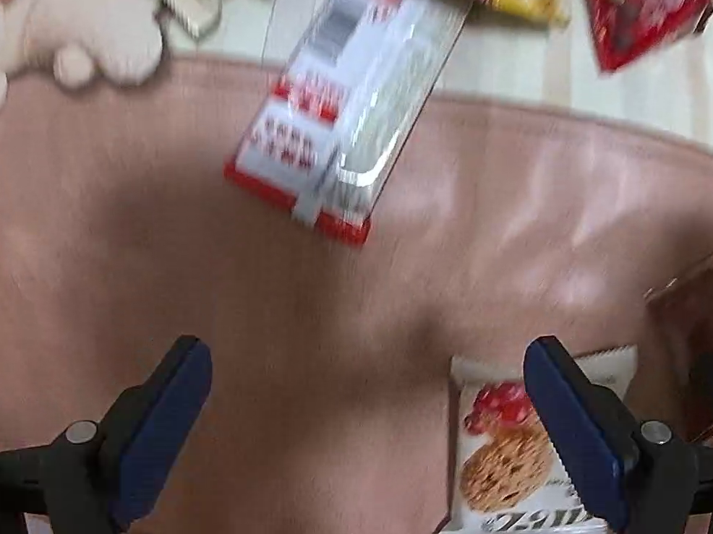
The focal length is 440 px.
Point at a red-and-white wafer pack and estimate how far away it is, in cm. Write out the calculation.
Pixel: (348, 101)
Endpoints: (293, 53), (414, 125)
Span in pixels = sqrt((414 - 293)**2 + (125 - 53)**2) = 141 px
Real span ~ 5.8 cm
Depth = focal length * real span / span in pixels = 440 * 5.8 / 141 = 18.1 cm
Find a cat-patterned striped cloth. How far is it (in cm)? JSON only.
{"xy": [73, 14], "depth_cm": 17.0}
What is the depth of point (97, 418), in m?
0.176
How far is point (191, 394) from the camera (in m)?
0.093
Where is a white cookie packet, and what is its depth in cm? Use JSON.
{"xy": [505, 457], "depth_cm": 17.1}
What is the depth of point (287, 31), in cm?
17.4
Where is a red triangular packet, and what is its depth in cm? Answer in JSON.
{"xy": [635, 11], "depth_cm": 16.3}
